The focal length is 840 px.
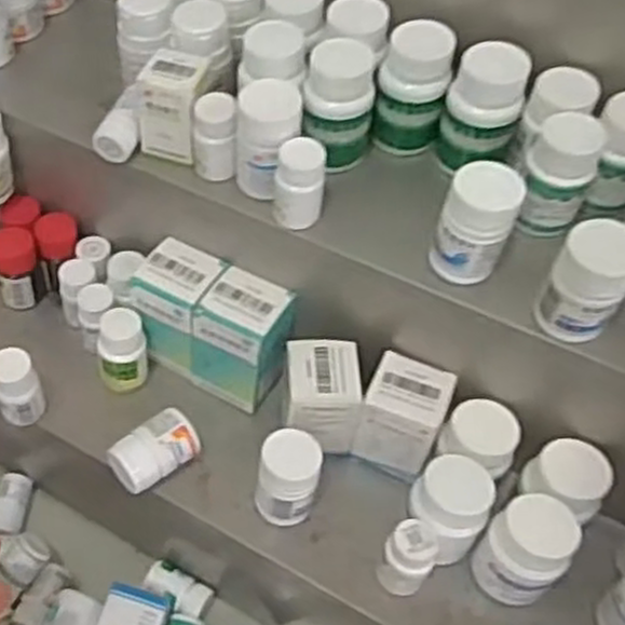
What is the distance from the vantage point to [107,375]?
0.529 metres

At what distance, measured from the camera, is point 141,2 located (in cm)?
48.3

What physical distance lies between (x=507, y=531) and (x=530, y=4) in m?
0.274

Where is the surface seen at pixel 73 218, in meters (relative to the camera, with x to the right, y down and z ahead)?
(-0.166, -0.065, 0.562)

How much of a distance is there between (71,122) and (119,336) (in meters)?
0.148

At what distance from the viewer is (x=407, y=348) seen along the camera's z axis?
0.500 m

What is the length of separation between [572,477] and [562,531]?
32 millimetres

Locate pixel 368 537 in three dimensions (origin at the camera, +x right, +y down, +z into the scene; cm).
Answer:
(2.9, 12.9, 49.2)

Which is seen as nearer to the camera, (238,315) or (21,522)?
(238,315)

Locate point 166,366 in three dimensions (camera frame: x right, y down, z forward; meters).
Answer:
(-0.098, 0.036, 0.548)

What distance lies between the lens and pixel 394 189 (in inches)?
19.91

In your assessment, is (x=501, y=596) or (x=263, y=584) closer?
(x=501, y=596)

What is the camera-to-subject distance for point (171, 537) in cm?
58.8

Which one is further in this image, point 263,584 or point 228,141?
point 263,584

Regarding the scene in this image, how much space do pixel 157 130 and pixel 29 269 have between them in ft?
0.483

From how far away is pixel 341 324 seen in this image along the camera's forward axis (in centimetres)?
51.1

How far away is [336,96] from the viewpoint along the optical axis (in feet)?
1.511

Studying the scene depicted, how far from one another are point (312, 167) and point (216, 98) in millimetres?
70

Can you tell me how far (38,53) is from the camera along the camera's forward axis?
1.828ft

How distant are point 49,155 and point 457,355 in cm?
28.8

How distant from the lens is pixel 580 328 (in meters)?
0.433
